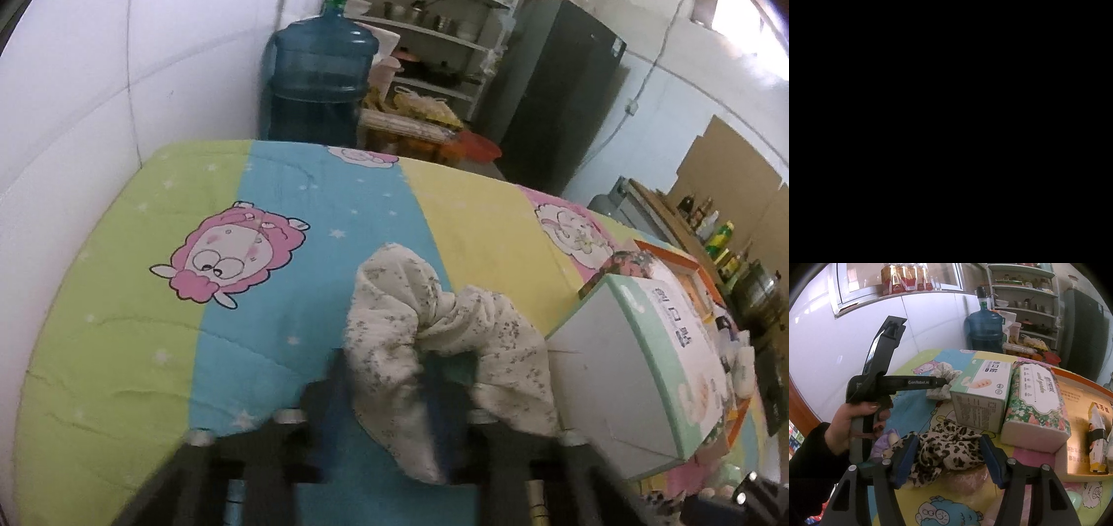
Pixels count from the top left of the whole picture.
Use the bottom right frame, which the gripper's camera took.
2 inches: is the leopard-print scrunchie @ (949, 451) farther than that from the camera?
yes
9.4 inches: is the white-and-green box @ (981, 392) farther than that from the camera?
no
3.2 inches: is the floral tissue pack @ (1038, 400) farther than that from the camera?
yes
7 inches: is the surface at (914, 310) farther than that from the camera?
yes
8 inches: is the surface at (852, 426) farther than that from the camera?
no
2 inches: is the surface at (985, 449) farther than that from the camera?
yes
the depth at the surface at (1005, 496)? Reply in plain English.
Roughly 2 inches from the viewpoint.
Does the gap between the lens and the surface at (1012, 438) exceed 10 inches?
no
